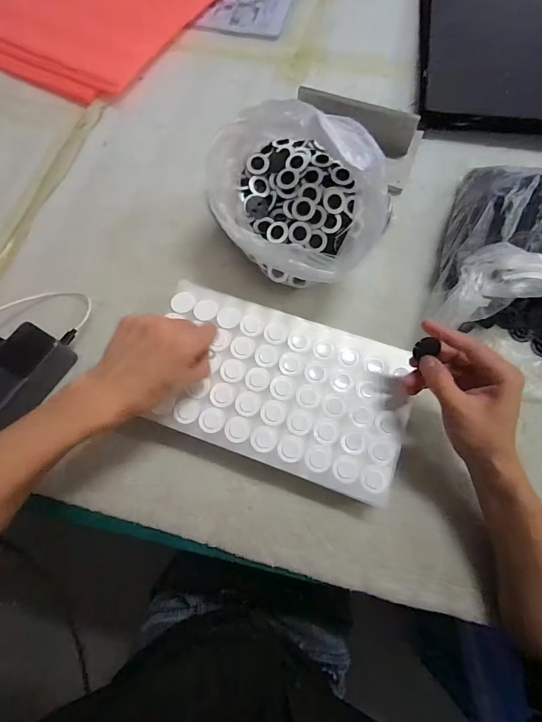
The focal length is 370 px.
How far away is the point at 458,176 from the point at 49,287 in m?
0.580

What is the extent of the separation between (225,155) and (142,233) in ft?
0.559

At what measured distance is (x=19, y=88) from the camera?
24.32 inches

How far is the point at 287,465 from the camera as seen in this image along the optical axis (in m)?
0.367

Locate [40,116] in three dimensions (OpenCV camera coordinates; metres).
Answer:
(-0.367, -0.389, 0.586)

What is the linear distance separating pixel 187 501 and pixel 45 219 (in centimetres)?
43.6

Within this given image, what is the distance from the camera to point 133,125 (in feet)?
1.860

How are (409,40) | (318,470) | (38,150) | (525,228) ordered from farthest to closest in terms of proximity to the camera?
(409,40)
(38,150)
(525,228)
(318,470)

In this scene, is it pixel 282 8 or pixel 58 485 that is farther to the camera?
pixel 282 8

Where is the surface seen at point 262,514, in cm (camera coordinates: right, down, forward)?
(-0.9, 16.3, 39.1)

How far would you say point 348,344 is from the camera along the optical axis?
0.420 metres

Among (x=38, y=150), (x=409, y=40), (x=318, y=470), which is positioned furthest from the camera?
(x=409, y=40)

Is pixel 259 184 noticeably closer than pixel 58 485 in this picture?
No

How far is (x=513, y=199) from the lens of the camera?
0.425m

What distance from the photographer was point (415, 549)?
1.244 feet

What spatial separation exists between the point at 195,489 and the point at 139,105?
1.917 ft

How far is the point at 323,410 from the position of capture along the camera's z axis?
15.28 inches

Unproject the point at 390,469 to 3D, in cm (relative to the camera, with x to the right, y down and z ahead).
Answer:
(11.8, 10.8, 36.4)

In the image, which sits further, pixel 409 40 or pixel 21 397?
pixel 409 40

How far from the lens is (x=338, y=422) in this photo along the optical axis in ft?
1.258

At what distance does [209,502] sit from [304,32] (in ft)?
2.611

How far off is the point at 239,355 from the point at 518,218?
0.353 metres

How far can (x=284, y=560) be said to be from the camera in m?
0.377
